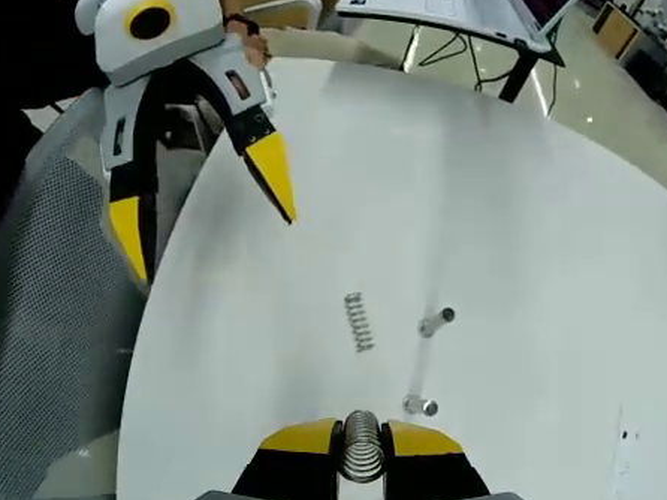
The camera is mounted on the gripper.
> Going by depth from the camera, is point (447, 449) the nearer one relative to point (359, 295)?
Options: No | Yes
Yes
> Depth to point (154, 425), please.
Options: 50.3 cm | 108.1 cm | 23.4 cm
23.4 cm
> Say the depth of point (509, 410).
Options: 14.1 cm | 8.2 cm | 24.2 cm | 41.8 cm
24.2 cm
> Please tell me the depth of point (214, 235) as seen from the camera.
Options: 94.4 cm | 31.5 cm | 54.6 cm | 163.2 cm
31.5 cm
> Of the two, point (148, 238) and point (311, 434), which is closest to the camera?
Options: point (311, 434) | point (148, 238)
point (311, 434)
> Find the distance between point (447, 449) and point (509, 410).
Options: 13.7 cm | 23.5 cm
23.5 cm
